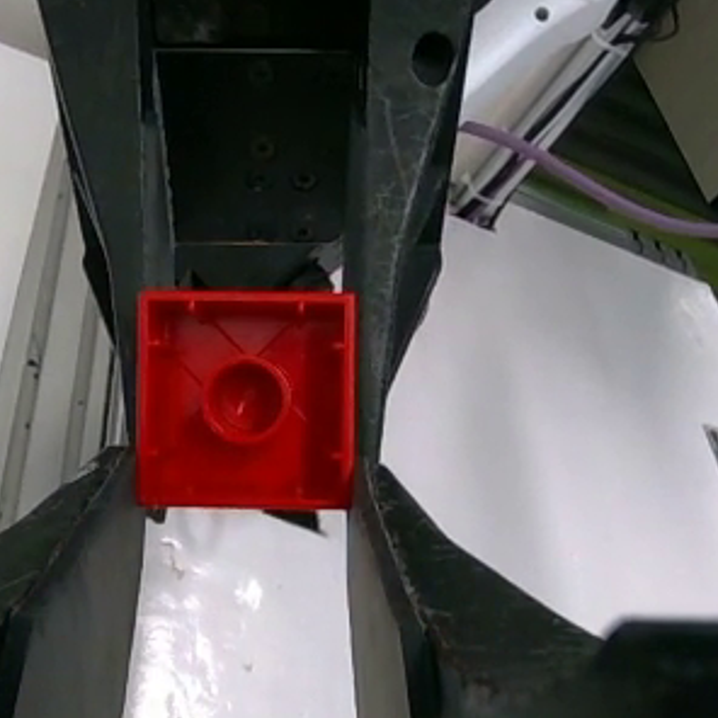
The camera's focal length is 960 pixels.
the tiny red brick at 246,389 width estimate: 0.031 meters
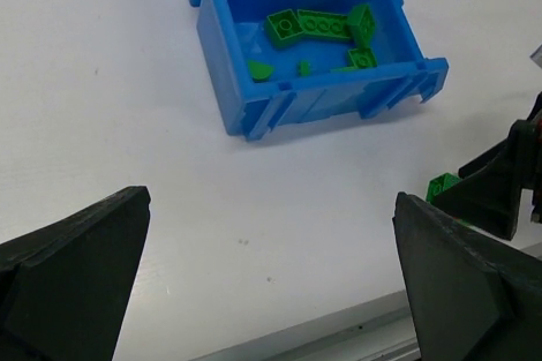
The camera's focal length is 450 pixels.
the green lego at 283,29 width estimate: 0.038 meters
